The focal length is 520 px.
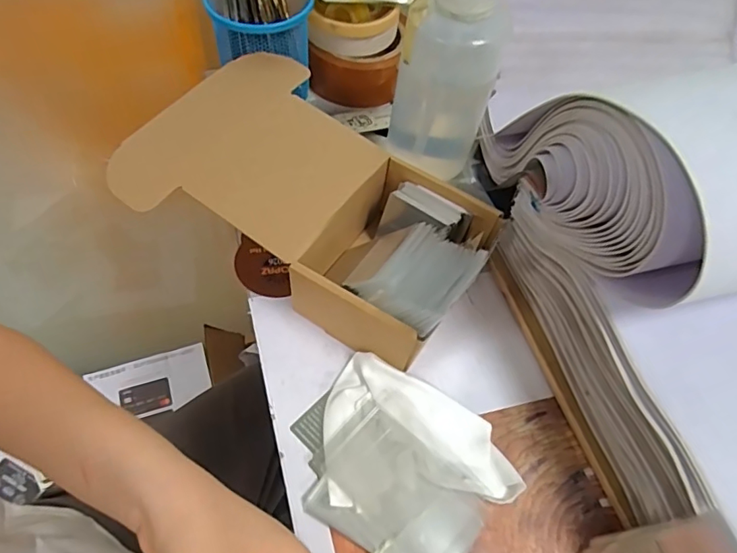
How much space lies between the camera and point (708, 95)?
0.287m

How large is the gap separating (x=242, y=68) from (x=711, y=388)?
0.387 metres

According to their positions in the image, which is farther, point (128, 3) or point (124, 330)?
point (124, 330)

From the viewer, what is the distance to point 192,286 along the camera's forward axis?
989mm

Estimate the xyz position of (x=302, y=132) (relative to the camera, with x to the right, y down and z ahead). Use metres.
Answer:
(-0.052, -0.109, 0.396)

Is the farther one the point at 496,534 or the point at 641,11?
the point at 641,11

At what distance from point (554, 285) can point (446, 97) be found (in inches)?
6.87

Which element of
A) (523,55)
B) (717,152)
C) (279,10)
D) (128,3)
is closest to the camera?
(717,152)

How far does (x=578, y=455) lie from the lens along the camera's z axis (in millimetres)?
347

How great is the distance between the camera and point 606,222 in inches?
11.85

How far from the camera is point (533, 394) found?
36.8 centimetres

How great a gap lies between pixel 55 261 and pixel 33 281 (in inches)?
2.33

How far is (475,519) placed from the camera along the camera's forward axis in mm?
308

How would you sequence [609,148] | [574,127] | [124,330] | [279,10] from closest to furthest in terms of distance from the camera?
[609,148] → [574,127] → [279,10] → [124,330]

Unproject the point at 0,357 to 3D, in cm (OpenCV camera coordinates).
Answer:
(-24.1, 5.3, 31.5)

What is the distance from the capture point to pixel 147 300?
96.0cm

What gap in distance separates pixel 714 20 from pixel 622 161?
35.8 cm

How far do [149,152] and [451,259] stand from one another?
0.735 ft

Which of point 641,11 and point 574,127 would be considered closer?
point 574,127

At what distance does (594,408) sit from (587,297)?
6.9 centimetres

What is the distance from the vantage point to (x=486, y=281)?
0.411m

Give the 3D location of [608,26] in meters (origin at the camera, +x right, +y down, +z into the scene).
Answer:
(0.214, -0.225, 0.497)

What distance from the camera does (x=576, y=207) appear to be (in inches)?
12.59
